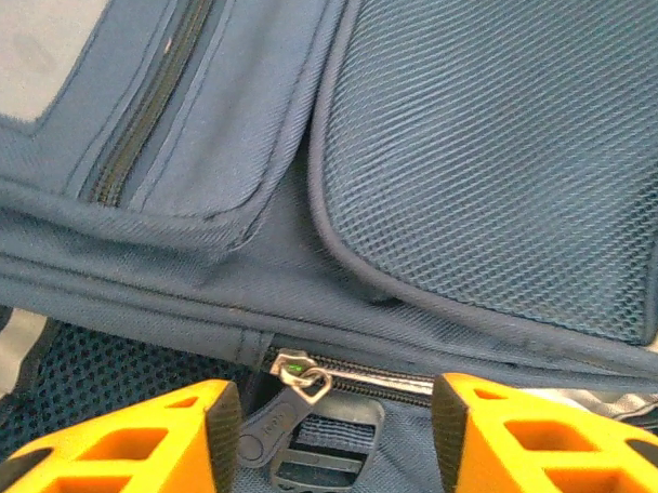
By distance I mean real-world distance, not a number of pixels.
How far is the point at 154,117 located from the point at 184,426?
0.078m

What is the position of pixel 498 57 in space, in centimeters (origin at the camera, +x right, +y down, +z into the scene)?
(5.0, -5.6, 12.5)

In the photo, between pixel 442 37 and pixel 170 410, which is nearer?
pixel 170 410

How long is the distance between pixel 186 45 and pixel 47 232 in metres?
0.061

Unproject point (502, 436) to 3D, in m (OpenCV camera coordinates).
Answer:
(0.026, 0.029, 0.064)

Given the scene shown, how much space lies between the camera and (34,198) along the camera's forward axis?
95 mm

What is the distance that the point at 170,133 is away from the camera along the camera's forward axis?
109 mm

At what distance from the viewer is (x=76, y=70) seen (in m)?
0.107

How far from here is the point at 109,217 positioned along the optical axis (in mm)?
98

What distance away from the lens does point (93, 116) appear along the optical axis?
105 millimetres

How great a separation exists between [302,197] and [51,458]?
0.250ft

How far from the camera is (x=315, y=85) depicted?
0.113 m

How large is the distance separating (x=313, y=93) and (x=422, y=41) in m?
0.037

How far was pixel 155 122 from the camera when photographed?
0.109 meters

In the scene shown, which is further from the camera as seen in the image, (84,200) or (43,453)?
(84,200)

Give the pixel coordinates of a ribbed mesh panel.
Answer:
(495,146)

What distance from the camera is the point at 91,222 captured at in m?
0.097
